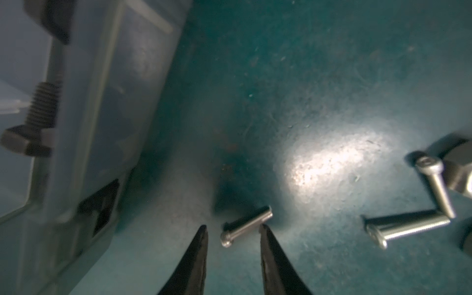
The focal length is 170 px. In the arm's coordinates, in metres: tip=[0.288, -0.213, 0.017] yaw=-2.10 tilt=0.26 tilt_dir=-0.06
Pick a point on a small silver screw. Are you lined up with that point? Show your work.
Small silver screw: at (244, 226)
Going straight down, the gripper lands at: (234, 225)
Gap right in the image ≈ 0.007 m
Gap up in the image ≈ 0.000 m
Image right, in the arm's axes = (cos(yaw), sin(yaw)) = (cos(-2.10), sin(-2.10)) = (-0.505, -0.863)
Image up, in the arm's axes = (-sin(yaw), cos(yaw)) = (0.863, -0.505)
Move = gap right · image right + gap up · image up = 0.007 · (-0.505, -0.863) + 0.000 · (0.863, -0.505) = (-0.004, -0.006) m
Target = tip + move = (0.288, -0.213) + (-0.004, -0.006) = (0.284, -0.219) m
Distance to move = √((-0.004)² + (-0.006)²) = 0.007 m
Lined up (within 0.02 m)? 0.007 < 0.02, so yes
